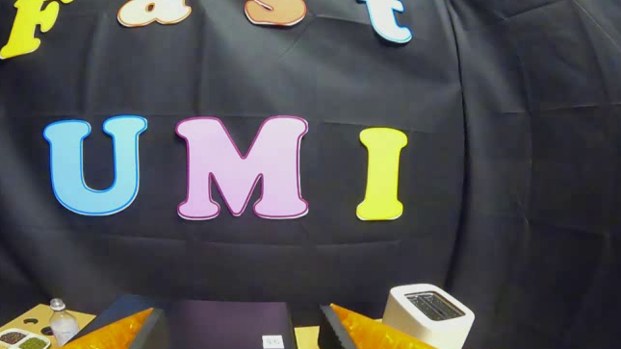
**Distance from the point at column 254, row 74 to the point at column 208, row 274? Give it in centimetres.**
66.7 centimetres.

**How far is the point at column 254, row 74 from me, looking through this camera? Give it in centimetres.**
86.2 centimetres.

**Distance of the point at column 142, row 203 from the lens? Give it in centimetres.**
76.6 centimetres.

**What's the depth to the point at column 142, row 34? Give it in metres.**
0.777 metres.

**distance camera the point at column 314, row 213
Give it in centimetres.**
88.3 centimetres.

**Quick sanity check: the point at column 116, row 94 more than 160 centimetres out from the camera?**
No.

